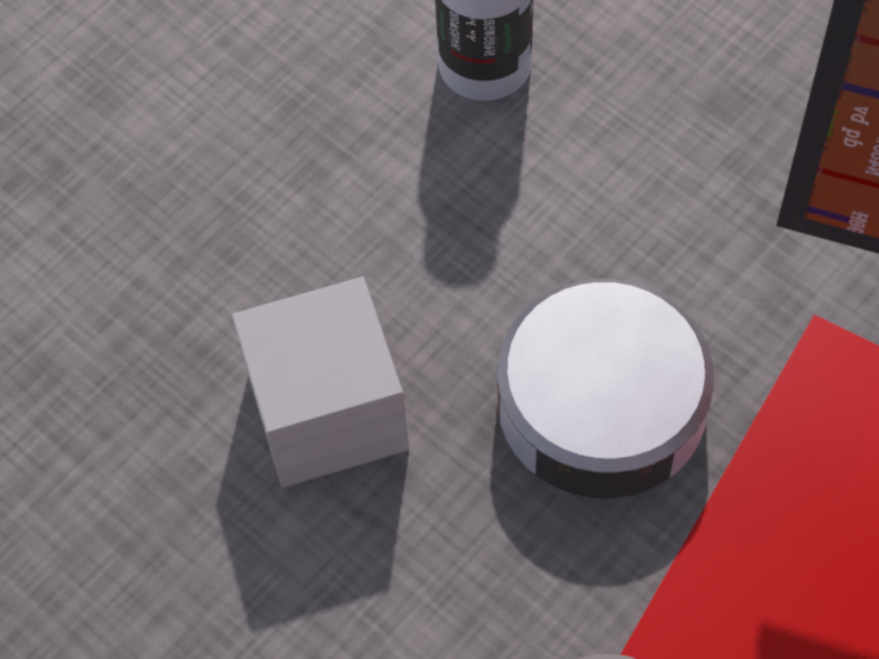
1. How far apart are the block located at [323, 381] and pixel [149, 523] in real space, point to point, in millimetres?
98mm
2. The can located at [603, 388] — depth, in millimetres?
713mm
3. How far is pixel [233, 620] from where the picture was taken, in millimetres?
710mm
